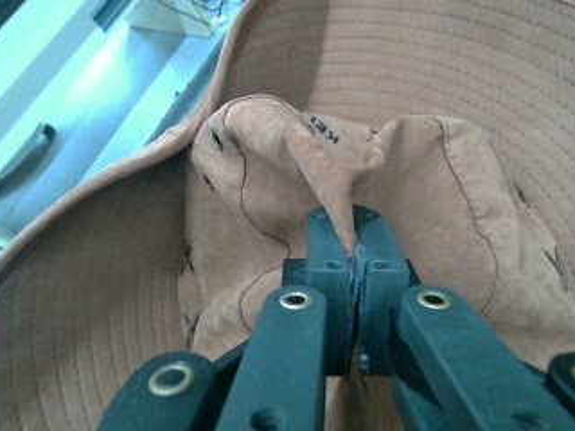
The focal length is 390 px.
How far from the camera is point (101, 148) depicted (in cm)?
165.6

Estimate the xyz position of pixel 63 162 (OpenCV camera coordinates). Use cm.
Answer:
(-95.9, -22.8, 170.3)

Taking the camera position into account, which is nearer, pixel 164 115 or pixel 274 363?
pixel 274 363

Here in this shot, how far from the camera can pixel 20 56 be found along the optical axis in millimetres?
1222

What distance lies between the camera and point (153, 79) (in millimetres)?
1740

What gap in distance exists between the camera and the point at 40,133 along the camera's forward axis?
6.006 feet

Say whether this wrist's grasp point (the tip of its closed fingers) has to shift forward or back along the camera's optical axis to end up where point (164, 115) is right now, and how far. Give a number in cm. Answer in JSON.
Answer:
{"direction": "forward", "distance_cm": 150.0}

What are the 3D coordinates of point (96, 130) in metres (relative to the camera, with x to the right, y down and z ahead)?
(-0.832, -0.372, 1.724)

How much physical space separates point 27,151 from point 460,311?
215.8cm

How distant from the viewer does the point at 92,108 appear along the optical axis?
1804 millimetres

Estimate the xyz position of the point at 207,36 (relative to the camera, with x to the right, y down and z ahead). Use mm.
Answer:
(-353, -793, 1738)

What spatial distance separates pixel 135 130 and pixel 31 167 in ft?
1.782

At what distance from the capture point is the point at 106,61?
1.930 metres

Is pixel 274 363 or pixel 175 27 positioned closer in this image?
pixel 274 363

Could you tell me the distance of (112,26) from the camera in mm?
1395

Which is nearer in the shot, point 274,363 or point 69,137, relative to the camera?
point 274,363

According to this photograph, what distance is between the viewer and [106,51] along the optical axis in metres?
1.972

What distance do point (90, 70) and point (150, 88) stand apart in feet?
1.488

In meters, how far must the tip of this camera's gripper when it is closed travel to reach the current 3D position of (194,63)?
1.759

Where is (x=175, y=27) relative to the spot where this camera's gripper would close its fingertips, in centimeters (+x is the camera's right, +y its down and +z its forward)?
(-52.5, -86.5, 167.9)

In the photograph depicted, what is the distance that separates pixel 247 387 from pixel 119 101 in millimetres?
1931

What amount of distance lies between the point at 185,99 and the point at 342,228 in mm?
1646

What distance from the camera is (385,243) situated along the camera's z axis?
91mm

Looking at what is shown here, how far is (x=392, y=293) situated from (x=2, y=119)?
4.955 feet
